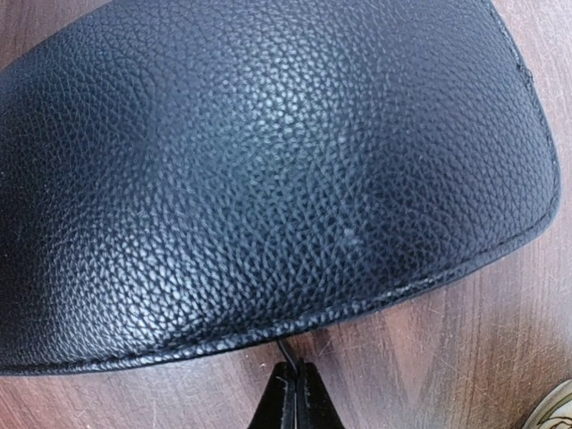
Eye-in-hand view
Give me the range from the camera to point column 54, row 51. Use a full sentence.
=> From the lens, point column 54, row 51 is about 8.0 cm away.
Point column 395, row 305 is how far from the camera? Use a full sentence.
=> Point column 395, row 305 lies at roughly 9.8 cm from the camera.
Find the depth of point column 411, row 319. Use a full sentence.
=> The z-distance from the camera to point column 411, row 319 is 9.9 cm.
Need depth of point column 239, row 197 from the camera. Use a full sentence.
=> Point column 239, row 197 is at a depth of 8.5 cm.
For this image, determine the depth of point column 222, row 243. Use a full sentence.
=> The range from the camera to point column 222, row 243 is 8.6 cm.
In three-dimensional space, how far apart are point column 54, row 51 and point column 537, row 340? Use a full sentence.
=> The estimated distance from point column 537, row 340 to point column 54, row 51 is 24.7 cm.
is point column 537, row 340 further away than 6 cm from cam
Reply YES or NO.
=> YES
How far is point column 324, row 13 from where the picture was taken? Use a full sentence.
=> The picture puts point column 324, row 13 at a depth of 8.5 cm.
